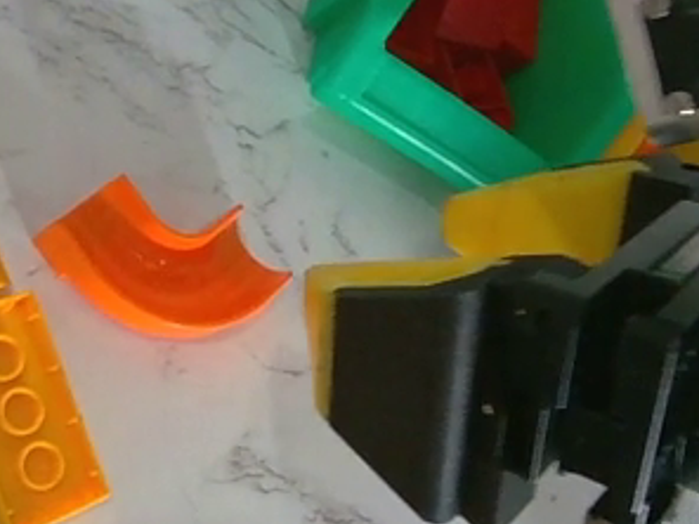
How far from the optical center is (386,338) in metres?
0.205

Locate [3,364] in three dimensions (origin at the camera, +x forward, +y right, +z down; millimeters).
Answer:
(254, -98, 29)

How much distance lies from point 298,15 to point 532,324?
0.239 metres

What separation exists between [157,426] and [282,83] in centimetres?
15.1

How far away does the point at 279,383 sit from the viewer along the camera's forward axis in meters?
0.328

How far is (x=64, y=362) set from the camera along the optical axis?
0.276 meters

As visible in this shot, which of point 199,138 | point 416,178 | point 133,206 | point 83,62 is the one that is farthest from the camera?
point 416,178

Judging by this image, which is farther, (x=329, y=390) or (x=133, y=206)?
(x=133, y=206)

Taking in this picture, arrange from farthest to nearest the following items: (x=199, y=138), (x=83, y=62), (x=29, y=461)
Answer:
(x=199, y=138)
(x=83, y=62)
(x=29, y=461)

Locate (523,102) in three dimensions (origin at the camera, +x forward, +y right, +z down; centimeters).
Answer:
(43.0, 7.8, -7.3)

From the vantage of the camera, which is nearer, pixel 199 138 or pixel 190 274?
pixel 190 274

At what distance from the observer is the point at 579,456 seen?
0.649 feet

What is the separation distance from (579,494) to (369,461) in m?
0.223

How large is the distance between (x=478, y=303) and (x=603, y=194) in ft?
0.315

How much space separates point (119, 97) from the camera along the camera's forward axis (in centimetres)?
31.7

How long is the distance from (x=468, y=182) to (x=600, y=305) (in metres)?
0.198

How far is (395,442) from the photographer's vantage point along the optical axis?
21.2 centimetres

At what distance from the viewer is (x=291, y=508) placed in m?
0.316

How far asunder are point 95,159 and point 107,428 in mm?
90

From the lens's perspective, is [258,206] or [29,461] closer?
[29,461]

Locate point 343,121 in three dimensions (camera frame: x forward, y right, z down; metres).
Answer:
(0.388, -0.003, -0.059)

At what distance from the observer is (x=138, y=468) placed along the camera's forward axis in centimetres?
28.3

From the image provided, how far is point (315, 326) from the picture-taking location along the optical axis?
0.733ft
